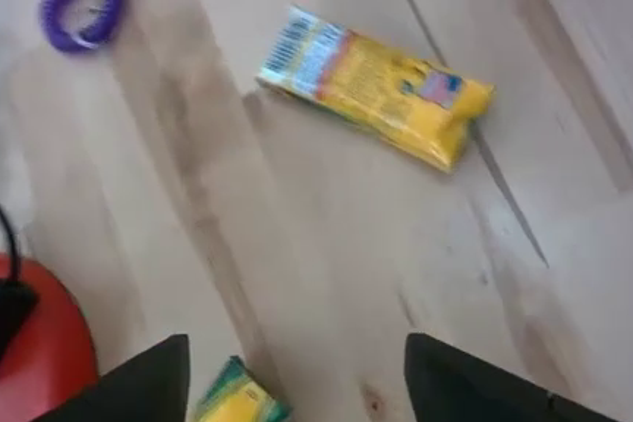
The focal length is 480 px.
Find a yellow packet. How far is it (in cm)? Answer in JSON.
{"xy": [402, 95], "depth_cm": 18.3}
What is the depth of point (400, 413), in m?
0.193
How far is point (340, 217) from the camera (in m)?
0.208
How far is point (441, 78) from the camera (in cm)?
17.9
